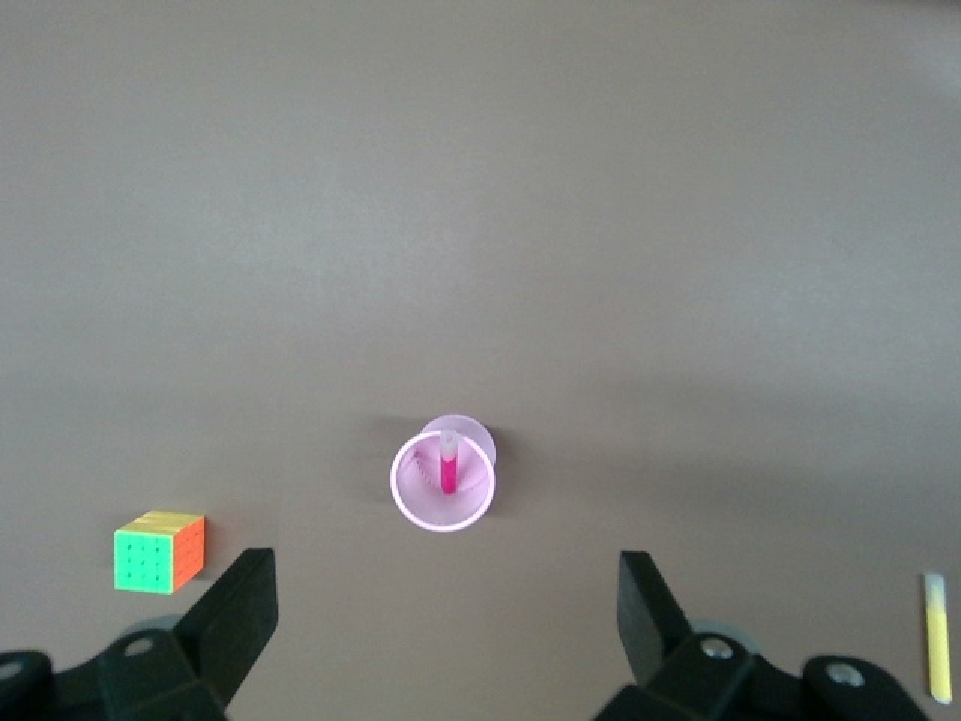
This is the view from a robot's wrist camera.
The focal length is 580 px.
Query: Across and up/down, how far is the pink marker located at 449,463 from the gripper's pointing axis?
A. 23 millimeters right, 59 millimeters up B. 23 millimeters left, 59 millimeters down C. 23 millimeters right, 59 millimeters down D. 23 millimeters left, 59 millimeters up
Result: B
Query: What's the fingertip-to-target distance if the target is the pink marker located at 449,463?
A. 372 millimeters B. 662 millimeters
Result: A
